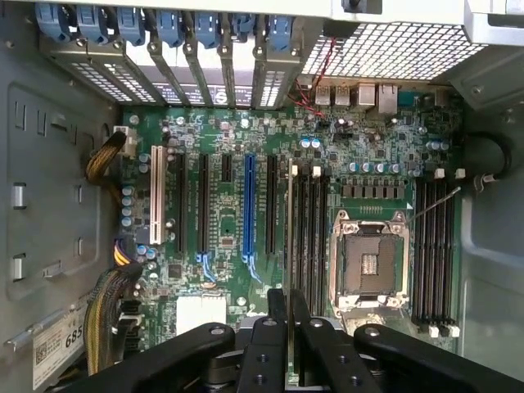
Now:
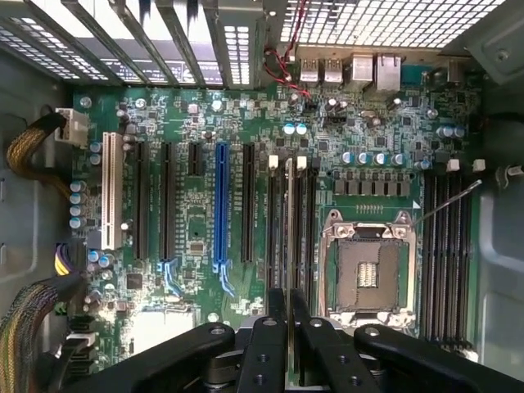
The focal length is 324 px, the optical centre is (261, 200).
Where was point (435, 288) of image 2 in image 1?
[425, 275]
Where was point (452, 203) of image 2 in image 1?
[438, 205]
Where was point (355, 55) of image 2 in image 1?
[361, 84]
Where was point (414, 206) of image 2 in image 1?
[408, 207]
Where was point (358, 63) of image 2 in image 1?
[363, 91]
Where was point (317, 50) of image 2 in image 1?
[330, 80]
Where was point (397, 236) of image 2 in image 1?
[394, 232]
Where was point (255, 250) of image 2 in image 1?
[277, 243]
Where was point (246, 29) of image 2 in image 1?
[283, 72]
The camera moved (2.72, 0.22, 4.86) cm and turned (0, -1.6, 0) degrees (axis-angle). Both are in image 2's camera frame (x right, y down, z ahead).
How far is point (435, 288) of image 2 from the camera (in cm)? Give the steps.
Same point in image 1: (425, 275)
Lens distortion: small
With the camera's turn undone = (425, 275) rotated by (0, 1.6, 0) degrees = (437, 276)
Parallax in y = 276 - 288 = -12 px
Pixels from centre = 276 - 200 = 76 px
Depth = (focal length * move down - pixels from centre * move ahead) / parallax = (324 * 0.22 - 76 * 4.86) / (-12) = (71.28 - 369.36) / (-12) = -298.08 / (-12) = 24.8 cm
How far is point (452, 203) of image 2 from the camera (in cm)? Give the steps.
Same point in image 1: (438, 205)
Lens distortion: small
With the camera's turn undone = (438, 205) rotated by (0, 1.6, 0) degrees = (450, 205)
Parallax in x = 450 - 452 = -2 px, too small to triangulate
Depth by eye ≈ 25.3 cm
